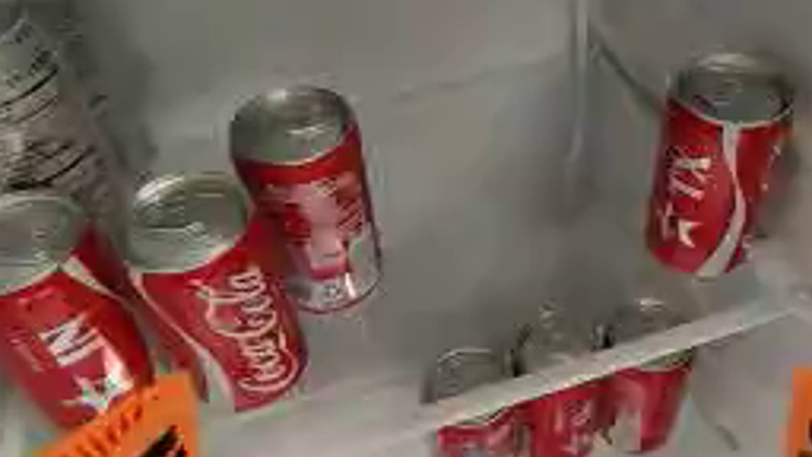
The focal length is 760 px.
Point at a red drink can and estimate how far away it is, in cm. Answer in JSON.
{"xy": [198, 245], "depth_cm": 28.5}
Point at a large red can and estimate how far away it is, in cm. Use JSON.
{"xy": [566, 420], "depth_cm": 46.1}
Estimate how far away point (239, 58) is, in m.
0.478
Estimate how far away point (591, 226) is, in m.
0.630
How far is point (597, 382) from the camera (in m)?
0.456
